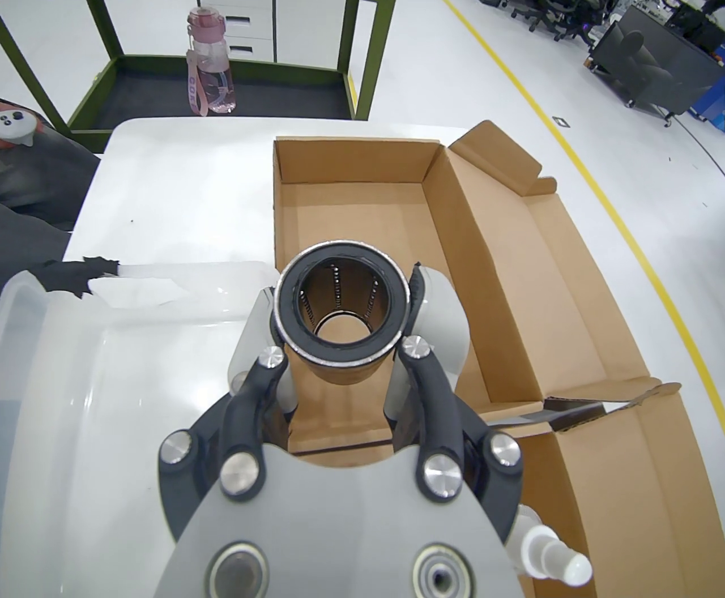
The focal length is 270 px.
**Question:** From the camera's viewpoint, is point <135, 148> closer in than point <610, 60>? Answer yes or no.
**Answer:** Yes.

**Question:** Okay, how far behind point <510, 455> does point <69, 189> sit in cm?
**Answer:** 37.9 cm.

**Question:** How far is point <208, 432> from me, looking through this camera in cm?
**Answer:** 7.6 cm.

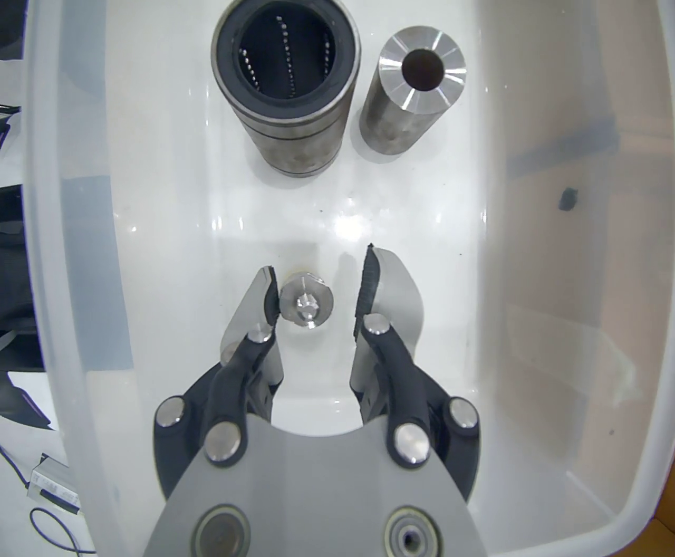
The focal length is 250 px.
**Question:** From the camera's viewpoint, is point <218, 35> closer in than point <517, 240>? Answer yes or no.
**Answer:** Yes.

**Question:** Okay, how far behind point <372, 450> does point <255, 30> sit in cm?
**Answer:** 3.3 cm.

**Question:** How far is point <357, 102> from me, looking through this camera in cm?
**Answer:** 15.1 cm.

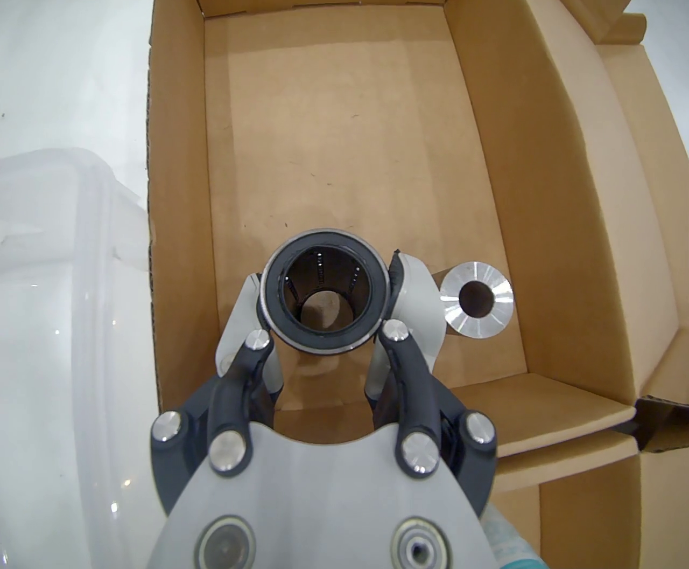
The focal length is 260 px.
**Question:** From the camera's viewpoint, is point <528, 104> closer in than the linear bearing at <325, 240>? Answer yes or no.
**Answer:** No.

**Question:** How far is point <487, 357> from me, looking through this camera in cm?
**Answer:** 17.0 cm.

